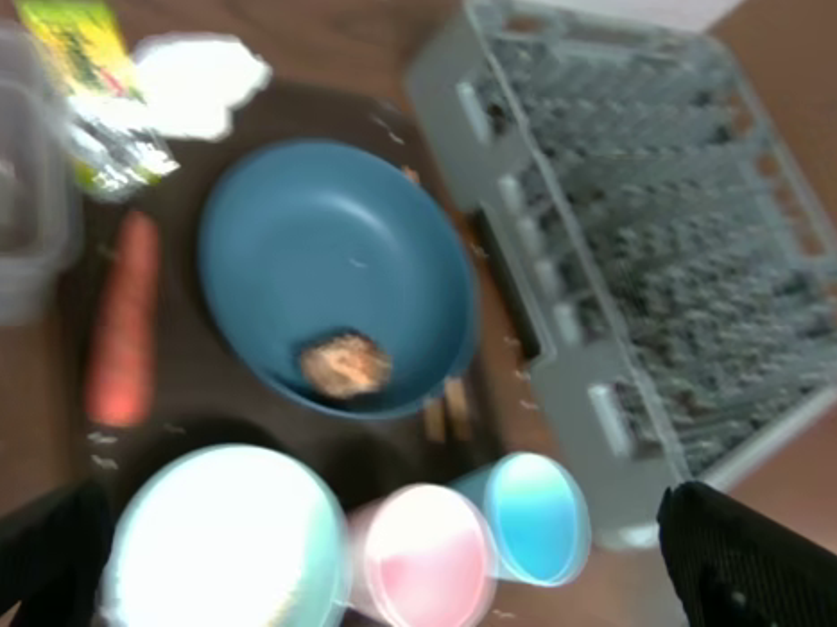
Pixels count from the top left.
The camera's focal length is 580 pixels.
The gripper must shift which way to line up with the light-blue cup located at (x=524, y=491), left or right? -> right
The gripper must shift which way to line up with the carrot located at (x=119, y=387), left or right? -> left
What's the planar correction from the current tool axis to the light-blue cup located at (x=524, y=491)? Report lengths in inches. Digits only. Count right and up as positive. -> [3.5, -8.2]
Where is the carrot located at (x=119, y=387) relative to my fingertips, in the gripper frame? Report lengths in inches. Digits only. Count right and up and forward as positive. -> [-5.8, -4.2, 7.6]
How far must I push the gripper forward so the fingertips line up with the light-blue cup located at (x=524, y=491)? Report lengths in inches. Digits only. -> 8.7
